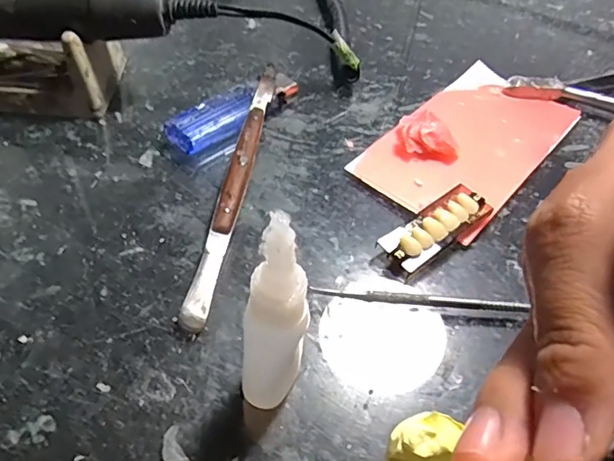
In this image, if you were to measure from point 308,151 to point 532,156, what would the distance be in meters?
0.13

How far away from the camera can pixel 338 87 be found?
32.6 cm

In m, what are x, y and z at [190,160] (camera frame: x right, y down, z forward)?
(-0.062, -0.037, 0.271)

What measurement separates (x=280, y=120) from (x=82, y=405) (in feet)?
0.60

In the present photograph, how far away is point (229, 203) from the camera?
0.788 ft

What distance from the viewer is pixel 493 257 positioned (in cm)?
24.6

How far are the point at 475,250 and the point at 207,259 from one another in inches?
5.02

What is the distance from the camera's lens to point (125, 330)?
0.681 ft

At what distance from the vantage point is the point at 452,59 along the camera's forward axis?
355mm

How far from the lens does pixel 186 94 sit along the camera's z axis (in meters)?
0.31

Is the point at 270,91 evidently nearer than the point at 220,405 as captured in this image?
No

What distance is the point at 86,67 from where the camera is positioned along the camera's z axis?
10.66 inches

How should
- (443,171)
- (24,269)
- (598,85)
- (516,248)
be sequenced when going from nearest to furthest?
(24,269) < (516,248) < (443,171) < (598,85)

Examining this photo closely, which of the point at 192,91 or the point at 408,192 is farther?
the point at 192,91

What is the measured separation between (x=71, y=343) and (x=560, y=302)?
0.18m

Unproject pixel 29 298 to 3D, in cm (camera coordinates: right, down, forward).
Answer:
(-11.6, 2.8, 21.1)

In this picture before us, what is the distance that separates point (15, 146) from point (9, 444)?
0.16m

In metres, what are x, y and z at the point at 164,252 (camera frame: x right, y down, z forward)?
(-0.065, 0.010, 0.233)

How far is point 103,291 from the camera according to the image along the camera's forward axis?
217 millimetres

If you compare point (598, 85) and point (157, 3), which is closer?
point (157, 3)

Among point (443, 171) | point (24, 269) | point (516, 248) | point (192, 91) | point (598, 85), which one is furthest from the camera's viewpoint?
point (598, 85)

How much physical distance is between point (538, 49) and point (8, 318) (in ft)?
1.24

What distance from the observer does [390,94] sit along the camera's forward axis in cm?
32.4
